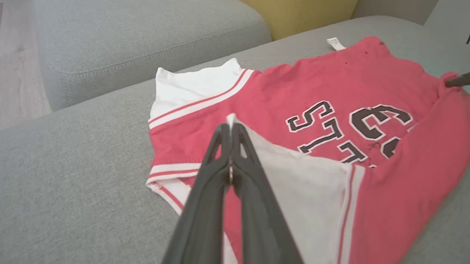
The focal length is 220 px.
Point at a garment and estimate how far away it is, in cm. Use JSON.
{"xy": [350, 107], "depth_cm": 27.5}
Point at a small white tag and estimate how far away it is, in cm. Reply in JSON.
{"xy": [332, 41], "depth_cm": 40.6}
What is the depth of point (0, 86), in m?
0.859
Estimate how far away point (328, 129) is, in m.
0.252
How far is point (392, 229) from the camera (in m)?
0.173
